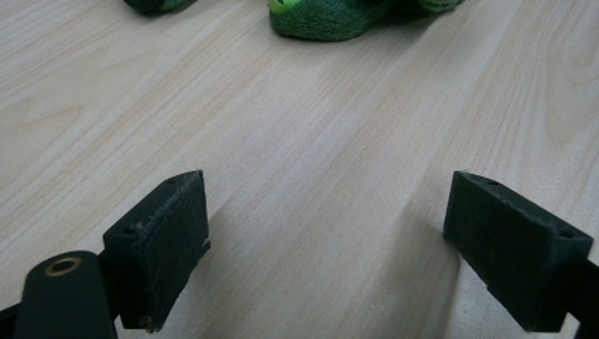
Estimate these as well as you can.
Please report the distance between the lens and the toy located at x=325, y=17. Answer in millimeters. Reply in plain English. The estimated depth of the toy located at x=325, y=17 from the camera is 136 millimeters.
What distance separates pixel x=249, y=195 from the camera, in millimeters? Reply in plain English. Looking through the camera, pixel x=249, y=195 is about 111 millimeters away.
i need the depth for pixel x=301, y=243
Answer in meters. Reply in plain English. Along the camera's viewing axis, pixel x=301, y=243 is 0.103 meters out.
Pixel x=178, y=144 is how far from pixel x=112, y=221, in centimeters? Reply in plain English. From pixel x=112, y=221 to pixel x=178, y=144 it is 3.6 centimeters.
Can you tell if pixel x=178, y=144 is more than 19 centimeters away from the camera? No.
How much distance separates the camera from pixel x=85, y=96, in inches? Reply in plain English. Measured from the camera, pixel x=85, y=96 is 5.2 inches away.
